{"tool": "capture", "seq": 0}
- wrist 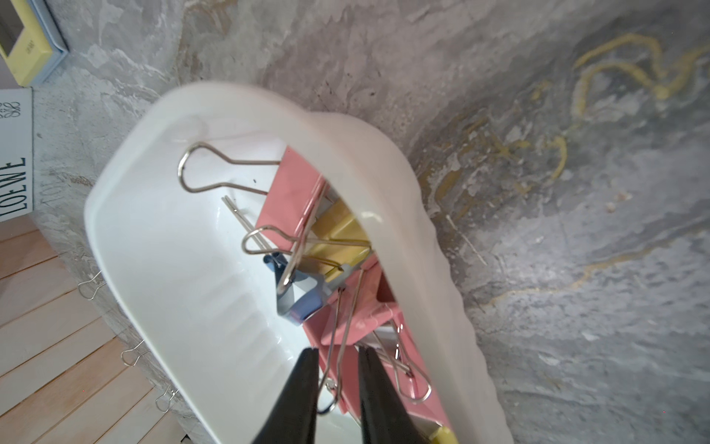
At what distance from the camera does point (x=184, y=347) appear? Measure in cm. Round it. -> 14
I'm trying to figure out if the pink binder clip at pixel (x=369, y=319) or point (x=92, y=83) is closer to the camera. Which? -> pink binder clip at pixel (x=369, y=319)
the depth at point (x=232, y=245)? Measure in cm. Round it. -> 17
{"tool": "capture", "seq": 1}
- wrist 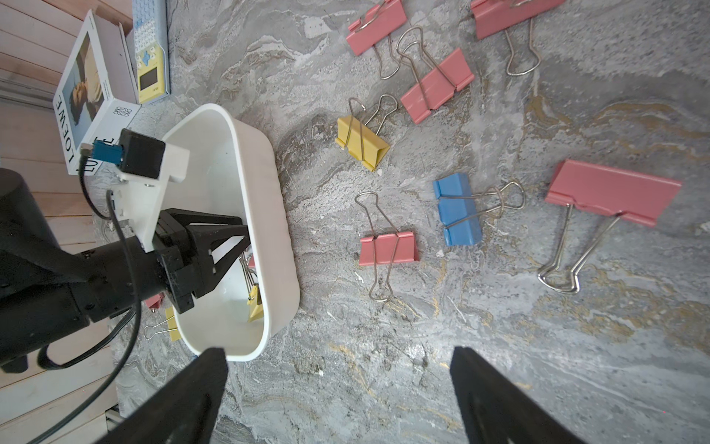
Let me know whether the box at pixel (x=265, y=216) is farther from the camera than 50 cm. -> No
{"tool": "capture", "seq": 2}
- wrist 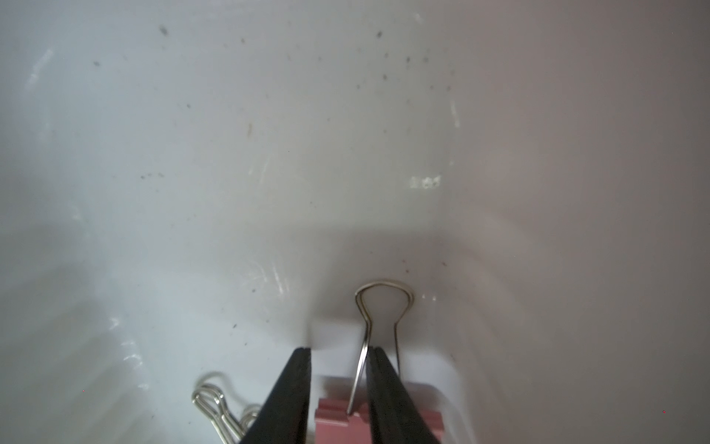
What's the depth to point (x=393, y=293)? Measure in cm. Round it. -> 9
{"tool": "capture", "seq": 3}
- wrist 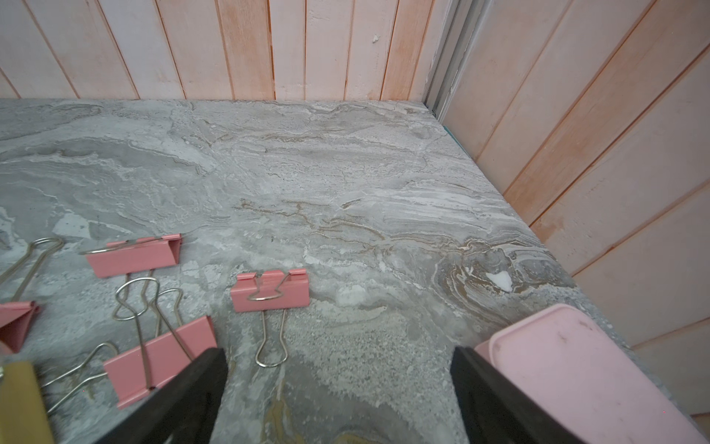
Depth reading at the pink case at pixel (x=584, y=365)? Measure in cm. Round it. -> 15
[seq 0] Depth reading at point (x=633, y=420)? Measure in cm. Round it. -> 10
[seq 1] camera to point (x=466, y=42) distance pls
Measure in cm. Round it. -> 19
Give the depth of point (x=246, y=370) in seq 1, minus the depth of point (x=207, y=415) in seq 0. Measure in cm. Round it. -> 19
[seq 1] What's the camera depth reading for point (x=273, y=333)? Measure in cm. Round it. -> 24
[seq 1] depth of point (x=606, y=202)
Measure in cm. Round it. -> 15
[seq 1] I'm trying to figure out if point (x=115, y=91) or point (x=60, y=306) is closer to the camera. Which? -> point (x=60, y=306)
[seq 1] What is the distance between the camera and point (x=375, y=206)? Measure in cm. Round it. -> 24
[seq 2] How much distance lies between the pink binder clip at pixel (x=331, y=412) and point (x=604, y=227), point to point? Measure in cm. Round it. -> 11
